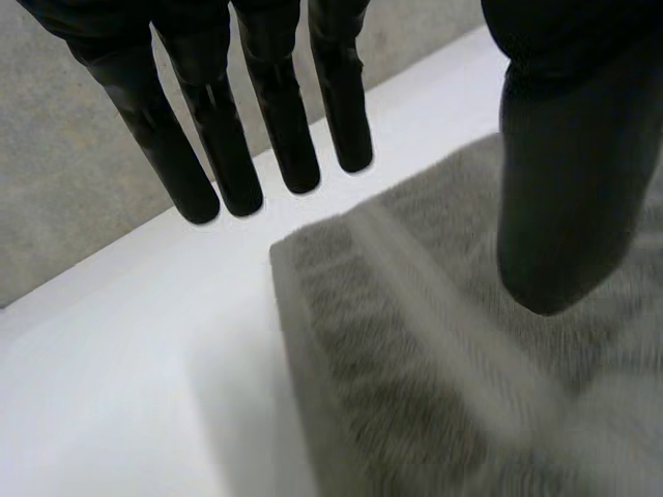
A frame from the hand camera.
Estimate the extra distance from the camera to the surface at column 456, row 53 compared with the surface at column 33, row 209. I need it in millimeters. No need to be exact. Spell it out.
one hundred eighty-five millimetres
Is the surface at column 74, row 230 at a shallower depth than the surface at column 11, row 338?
no
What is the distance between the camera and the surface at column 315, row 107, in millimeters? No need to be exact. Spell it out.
seven hundred sixteen millimetres
